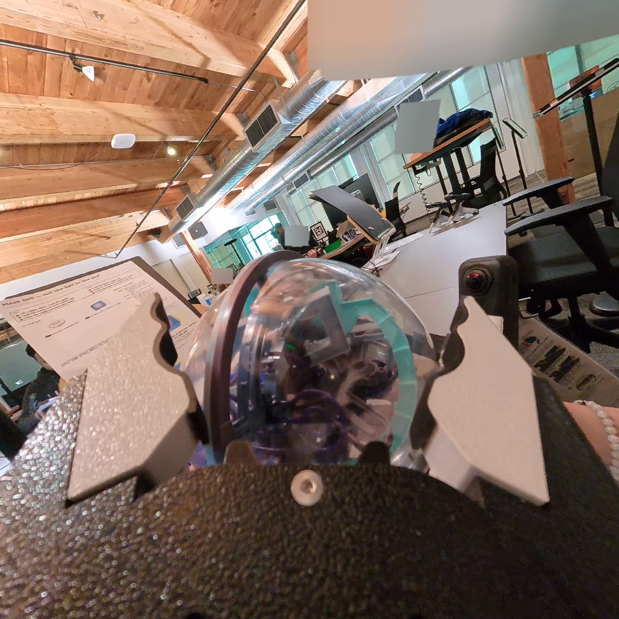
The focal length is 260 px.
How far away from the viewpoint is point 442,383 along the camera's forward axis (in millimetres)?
76

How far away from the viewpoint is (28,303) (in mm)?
559

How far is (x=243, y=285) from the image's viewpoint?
5.35 inches

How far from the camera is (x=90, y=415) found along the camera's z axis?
67 millimetres

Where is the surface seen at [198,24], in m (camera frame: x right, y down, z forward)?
(-1.130, -2.911, 2.651)

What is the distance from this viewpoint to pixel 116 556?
42 millimetres

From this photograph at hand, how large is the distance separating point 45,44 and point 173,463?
153.05 inches

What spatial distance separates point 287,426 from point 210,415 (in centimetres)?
3.6

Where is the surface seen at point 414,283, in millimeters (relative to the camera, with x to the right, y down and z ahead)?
(376, -94, 928)

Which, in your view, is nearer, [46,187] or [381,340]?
[381,340]

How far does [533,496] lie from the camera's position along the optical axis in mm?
52

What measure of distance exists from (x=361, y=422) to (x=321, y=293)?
2.76 inches

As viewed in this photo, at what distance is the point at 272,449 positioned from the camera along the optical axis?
118 mm

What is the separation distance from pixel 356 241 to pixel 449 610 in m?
4.039

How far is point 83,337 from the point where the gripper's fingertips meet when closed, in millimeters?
635

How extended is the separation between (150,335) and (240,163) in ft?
16.882

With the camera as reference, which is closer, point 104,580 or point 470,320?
point 104,580

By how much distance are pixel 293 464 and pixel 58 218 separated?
251.36 inches

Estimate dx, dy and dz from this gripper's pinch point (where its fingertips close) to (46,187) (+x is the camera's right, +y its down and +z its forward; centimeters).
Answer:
(-355.5, -164.2, 336.3)

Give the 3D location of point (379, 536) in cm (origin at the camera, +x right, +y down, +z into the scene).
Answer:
(1.2, 3.8, 4.4)

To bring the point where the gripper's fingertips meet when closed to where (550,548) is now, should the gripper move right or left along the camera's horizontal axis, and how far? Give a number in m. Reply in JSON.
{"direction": "right", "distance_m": 0.042}

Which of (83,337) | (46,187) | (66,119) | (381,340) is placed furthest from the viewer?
(46,187)

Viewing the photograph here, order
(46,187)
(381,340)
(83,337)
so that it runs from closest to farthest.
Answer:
1. (381,340)
2. (83,337)
3. (46,187)

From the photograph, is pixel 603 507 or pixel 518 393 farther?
pixel 518 393

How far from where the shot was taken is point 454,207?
1571 mm

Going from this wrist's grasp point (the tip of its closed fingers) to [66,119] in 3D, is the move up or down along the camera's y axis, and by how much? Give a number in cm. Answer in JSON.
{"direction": "up", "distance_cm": 200.2}

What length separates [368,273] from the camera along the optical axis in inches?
6.83
